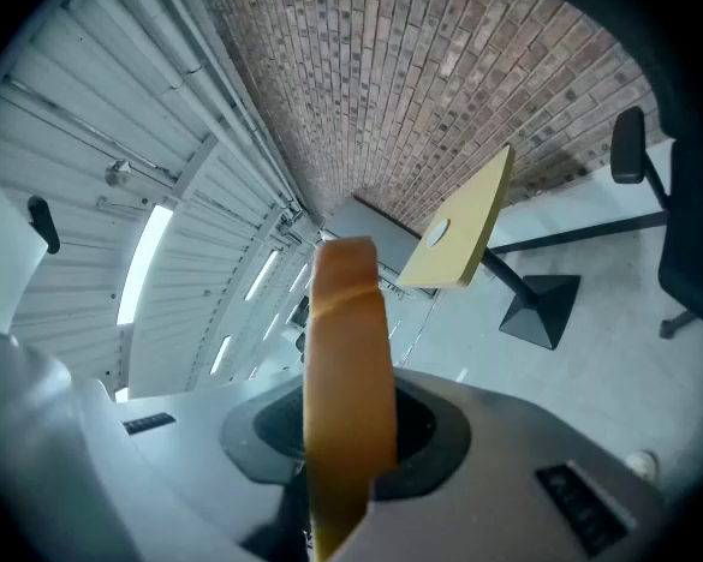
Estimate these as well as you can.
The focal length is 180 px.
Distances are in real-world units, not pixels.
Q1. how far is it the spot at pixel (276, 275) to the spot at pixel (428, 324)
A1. 4.6 meters

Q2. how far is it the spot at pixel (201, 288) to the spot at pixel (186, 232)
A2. 1.2 meters

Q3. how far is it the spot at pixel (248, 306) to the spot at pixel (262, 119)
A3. 4.3 meters

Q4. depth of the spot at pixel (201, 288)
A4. 2.6 meters

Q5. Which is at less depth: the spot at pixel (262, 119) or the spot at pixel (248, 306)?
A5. The spot at pixel (262, 119)

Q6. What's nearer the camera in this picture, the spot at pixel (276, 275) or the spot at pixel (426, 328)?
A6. The spot at pixel (426, 328)

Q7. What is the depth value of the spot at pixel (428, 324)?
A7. 1.9 meters

